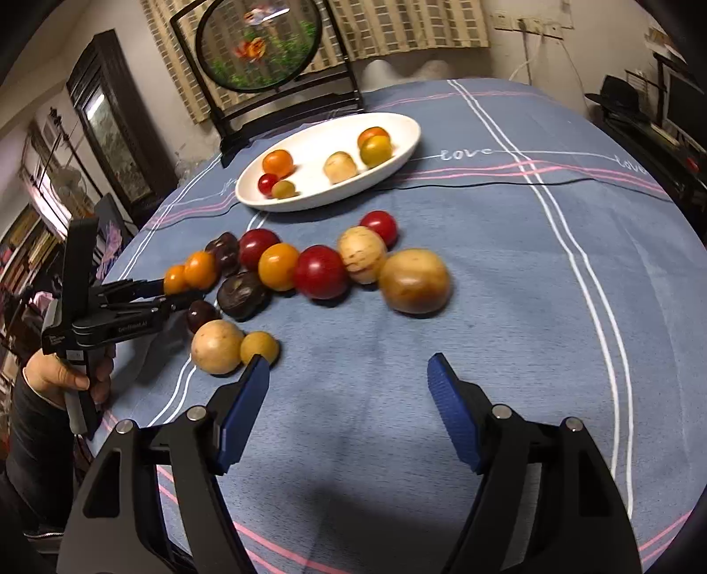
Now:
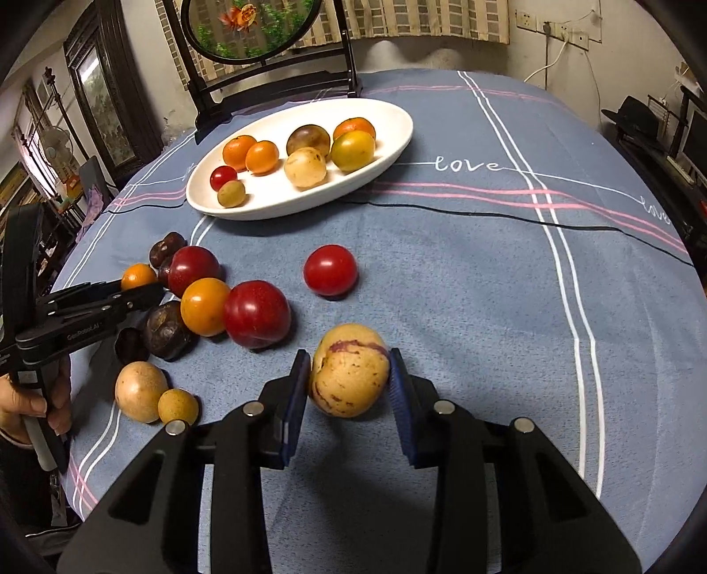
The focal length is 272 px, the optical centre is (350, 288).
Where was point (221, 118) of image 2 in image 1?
[242, 144]
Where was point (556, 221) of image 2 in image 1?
[541, 181]
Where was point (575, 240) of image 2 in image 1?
[558, 192]
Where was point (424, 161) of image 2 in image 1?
[432, 155]
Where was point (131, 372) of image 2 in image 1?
[210, 326]
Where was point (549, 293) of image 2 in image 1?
[543, 227]
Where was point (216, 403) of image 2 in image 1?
[296, 339]
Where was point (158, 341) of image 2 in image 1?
[237, 299]
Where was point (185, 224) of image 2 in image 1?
[234, 226]
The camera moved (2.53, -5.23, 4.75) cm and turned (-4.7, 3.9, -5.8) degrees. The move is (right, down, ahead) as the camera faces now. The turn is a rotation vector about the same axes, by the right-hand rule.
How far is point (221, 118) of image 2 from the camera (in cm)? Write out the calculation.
Same point in image 1: (242, 144)
Lens distortion: too large to triangulate
Depth ≈ 49.9 cm
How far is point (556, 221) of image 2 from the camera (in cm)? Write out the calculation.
Same point in image 1: (541, 181)
Lens distortion: too large to triangulate
Depth ≈ 16.3 cm
